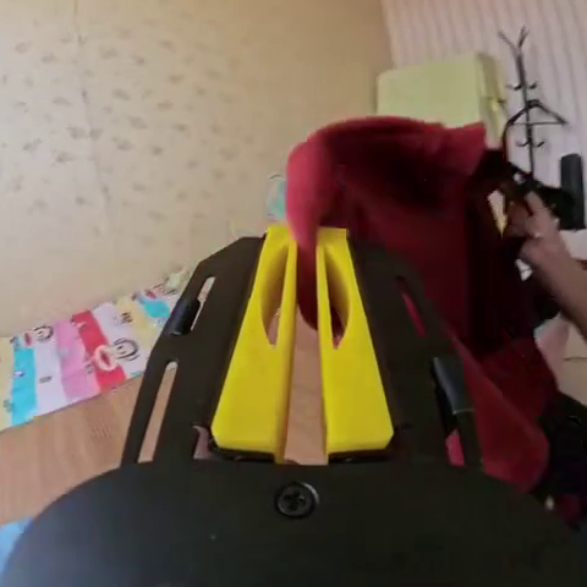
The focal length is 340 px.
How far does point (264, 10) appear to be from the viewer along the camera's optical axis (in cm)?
186.7

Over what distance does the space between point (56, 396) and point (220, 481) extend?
4.436 feet

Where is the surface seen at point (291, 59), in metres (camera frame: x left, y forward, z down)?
(0.029, 2.095, -1.661)

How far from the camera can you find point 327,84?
7.597ft

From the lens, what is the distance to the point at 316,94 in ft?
7.482

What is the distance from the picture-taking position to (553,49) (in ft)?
5.408

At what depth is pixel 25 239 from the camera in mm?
1478

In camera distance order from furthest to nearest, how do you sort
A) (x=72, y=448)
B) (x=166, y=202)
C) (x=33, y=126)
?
(x=166, y=202)
(x=33, y=126)
(x=72, y=448)

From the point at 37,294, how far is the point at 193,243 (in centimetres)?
95.7

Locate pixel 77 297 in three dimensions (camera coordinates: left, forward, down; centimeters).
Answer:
(118.9, 171.3, 6.4)

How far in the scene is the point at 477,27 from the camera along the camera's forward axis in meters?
1.989

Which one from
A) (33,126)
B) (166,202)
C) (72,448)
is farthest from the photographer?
(166,202)

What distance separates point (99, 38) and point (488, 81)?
2690 mm

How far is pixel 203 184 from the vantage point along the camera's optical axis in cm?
197.7

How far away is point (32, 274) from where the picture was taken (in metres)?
1.544

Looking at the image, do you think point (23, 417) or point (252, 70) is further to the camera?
point (252, 70)

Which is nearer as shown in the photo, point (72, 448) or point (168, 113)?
point (72, 448)

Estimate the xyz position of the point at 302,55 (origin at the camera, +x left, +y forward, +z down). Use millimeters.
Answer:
(-53, 2137, -1731)

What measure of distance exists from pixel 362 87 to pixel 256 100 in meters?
1.082

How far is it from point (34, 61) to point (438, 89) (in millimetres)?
2726

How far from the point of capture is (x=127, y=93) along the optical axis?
1.576 meters

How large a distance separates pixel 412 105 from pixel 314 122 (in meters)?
0.849

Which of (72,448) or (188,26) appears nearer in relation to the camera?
(72,448)
